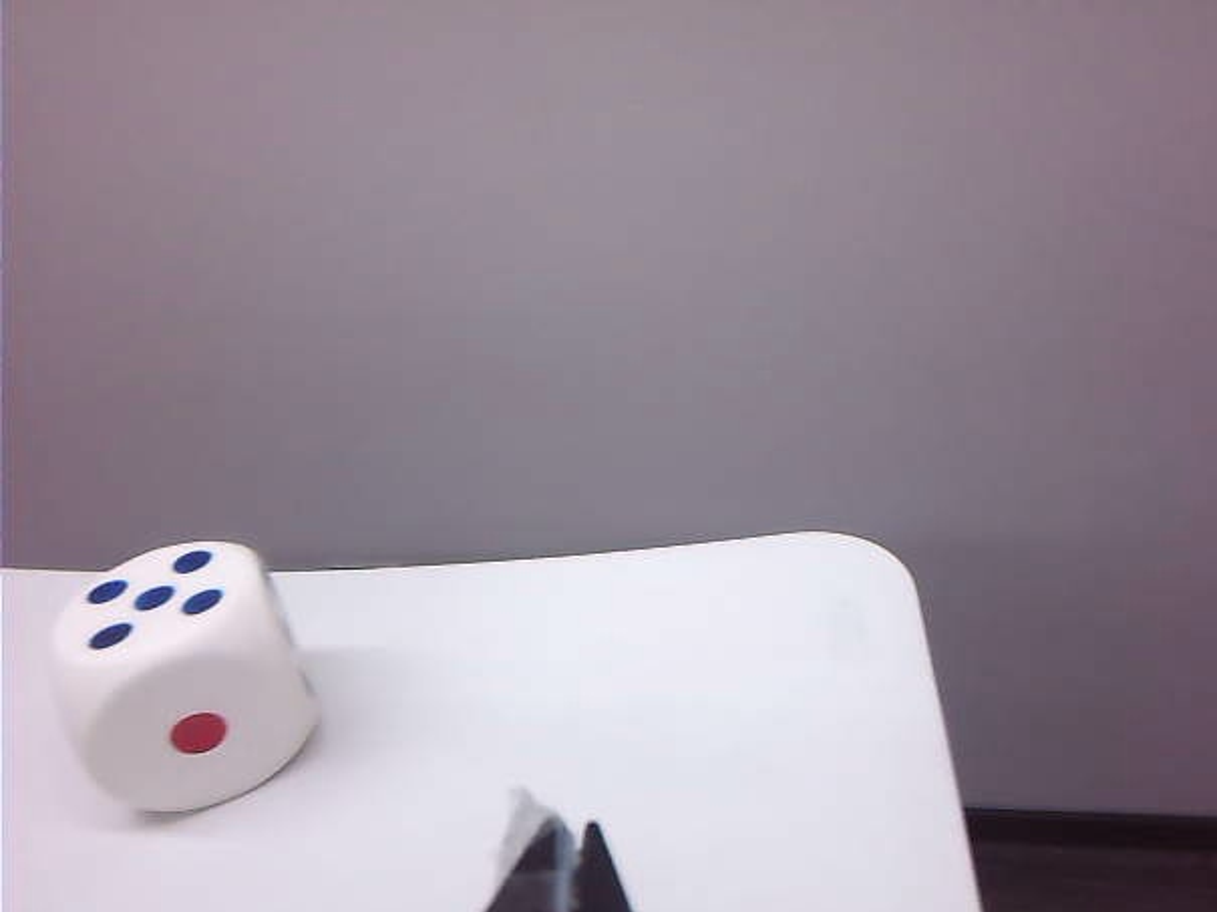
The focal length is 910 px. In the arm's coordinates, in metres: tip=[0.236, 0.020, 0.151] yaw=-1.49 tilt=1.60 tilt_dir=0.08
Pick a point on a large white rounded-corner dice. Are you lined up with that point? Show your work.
Large white rounded-corner dice: pixel (184, 677)
Spot straight below the gripper: below the picture
Gap right in the picture ≈ -0.188 m
Gap up in the picture ≈ 0.198 m
Picture right, in the arm's axes = (cos(yaw), sin(yaw)) = (cos(-1.49), sin(-1.49)) = (0.081, -0.997)
Picture up, in the arm's axes = (-sin(yaw), cos(yaw)) = (0.997, 0.081)
Move = gap right × picture right + gap up × picture up = -0.188 × (0.081, -0.997) + 0.198 × (0.997, 0.081) = (0.182, 0.203) m
Goal = tip + move = (0.236, 0.020) + (0.182, 0.203) = (0.418, 0.223) m
Distance to move = √(0.182² + 0.203²) = 0.273 m
Lined up (within 0.02 m)? 0.273 ≥ 0.02, so no
